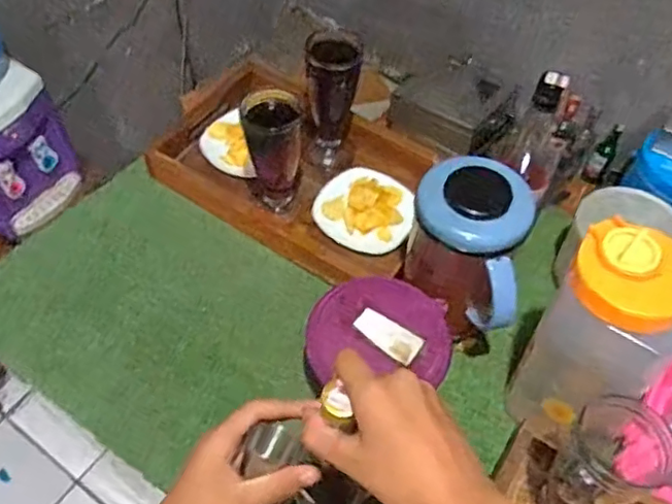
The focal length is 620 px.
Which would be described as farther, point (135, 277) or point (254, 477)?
point (135, 277)

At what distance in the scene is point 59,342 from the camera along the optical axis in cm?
74.0

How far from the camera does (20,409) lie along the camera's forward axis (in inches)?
69.21

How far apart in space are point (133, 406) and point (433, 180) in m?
0.423

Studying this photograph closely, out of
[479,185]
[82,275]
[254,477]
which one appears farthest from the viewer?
[82,275]

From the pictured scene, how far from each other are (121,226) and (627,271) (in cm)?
63.3

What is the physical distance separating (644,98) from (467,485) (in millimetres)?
1778

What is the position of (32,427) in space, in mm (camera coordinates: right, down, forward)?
(-871, 500, 1740)

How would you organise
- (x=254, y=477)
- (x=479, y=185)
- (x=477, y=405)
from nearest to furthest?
(x=254, y=477) → (x=479, y=185) → (x=477, y=405)

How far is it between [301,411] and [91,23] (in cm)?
177.1

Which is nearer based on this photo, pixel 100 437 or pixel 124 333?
pixel 100 437

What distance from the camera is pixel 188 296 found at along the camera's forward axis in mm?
798

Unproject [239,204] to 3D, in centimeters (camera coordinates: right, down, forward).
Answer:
(-13.9, -6.8, 87.1)

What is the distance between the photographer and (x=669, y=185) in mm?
1637

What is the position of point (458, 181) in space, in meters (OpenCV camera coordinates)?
(0.125, -0.073, 0.639)

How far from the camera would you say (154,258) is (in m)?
0.826

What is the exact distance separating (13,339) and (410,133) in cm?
139.6

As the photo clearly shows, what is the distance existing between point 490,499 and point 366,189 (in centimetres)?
56.8

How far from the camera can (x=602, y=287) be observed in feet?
1.678

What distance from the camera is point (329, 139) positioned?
3.020 feet

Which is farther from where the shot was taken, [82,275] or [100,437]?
[82,275]

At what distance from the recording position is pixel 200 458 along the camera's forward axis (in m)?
0.436

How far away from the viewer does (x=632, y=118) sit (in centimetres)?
186.8
